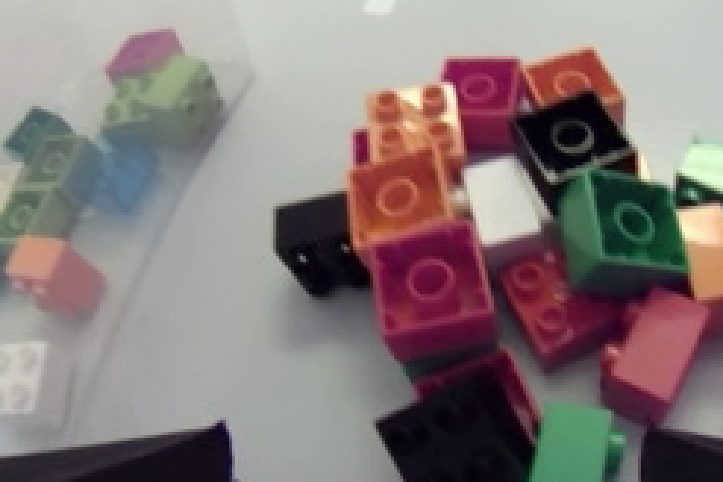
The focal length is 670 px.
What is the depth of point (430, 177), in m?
0.215
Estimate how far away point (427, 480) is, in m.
0.171
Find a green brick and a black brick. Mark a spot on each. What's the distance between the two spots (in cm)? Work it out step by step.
Green brick: pixel (574, 468), depth ≈ 16.7 cm
Black brick: pixel (457, 448), depth ≈ 16.8 cm
Offset in the image plane ≈ 3.2 cm
Depth offset = 16.8 - 16.7 = 0.1 cm
Distance = √(offset in the image plane² + depth offset²) = √(3.2² + 0.1²) = 3.2 cm
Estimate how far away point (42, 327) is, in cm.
21.6
